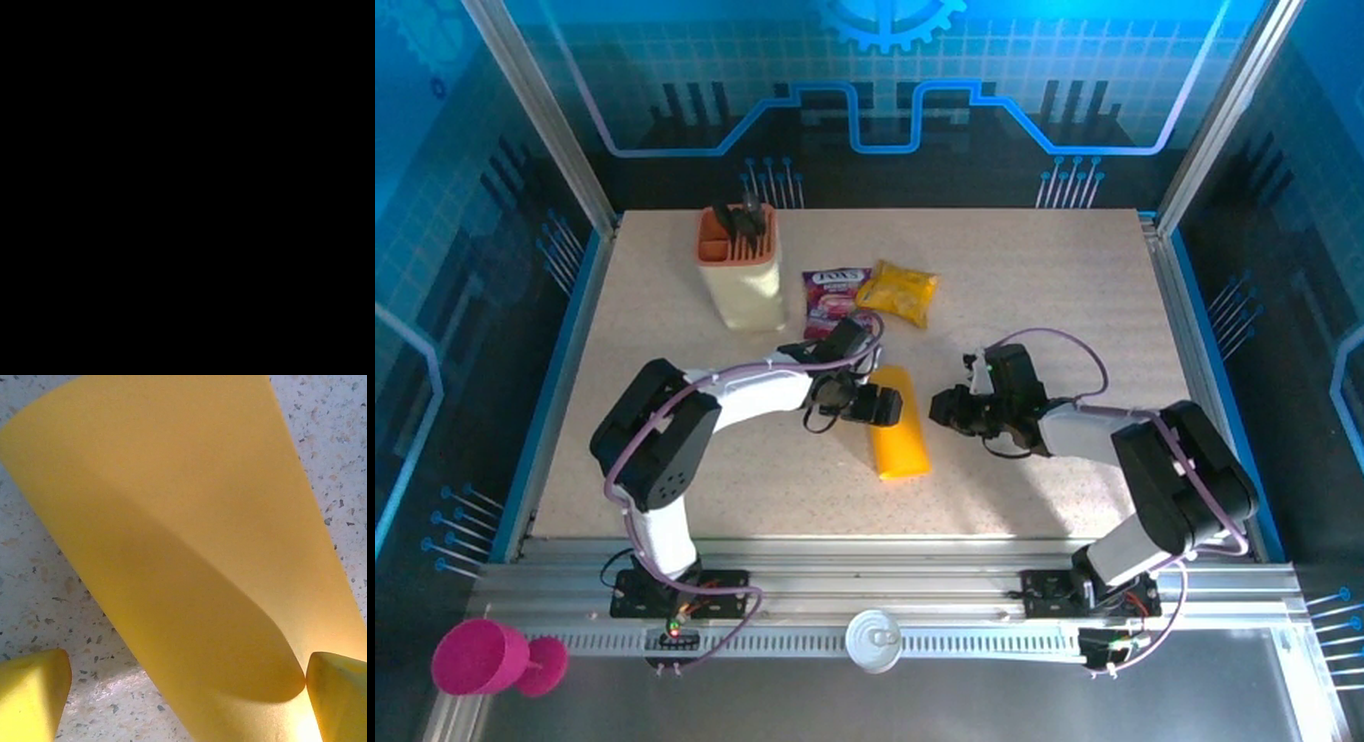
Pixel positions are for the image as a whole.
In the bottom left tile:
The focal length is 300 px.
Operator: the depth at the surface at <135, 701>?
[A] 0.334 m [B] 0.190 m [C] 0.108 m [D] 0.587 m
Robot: [C] 0.108 m
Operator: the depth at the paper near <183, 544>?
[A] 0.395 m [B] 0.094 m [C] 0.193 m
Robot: [B] 0.094 m
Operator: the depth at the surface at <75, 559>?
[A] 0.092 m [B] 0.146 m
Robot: [A] 0.092 m
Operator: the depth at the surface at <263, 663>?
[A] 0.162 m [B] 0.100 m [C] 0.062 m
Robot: [B] 0.100 m
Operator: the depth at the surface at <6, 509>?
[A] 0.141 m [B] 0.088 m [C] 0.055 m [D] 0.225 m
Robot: [B] 0.088 m
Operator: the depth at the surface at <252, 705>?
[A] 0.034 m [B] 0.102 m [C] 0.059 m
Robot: [B] 0.102 m
